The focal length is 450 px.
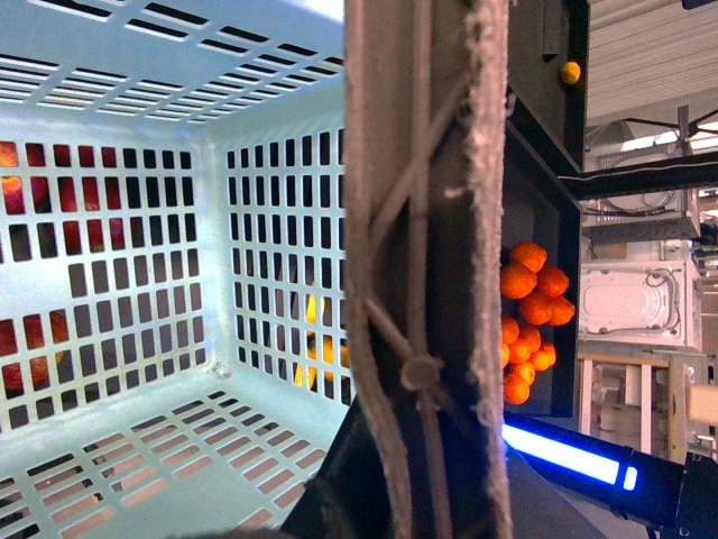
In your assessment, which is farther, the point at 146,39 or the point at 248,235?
the point at 248,235

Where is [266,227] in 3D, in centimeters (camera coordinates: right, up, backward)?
(-6.7, 3.5, -32.5)

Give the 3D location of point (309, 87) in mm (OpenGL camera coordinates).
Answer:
(-28, 105, -249)

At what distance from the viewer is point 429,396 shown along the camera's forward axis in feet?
0.173

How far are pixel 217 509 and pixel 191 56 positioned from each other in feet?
0.729

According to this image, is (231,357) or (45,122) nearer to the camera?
(45,122)

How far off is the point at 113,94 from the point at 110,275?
12.1 cm

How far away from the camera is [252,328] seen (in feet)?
1.157

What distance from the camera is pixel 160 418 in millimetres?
318

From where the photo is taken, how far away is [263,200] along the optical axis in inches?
12.74

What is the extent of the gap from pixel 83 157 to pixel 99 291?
8.6 cm

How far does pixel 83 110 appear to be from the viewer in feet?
0.859

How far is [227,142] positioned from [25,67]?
147mm

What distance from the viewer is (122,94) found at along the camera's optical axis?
234 mm

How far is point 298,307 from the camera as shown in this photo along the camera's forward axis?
0.312 metres

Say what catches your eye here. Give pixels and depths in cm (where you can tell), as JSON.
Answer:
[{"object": "basket", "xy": [123, 338], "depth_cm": 31.0}, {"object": "handle", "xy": [421, 224]}]

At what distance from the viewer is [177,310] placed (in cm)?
33.7
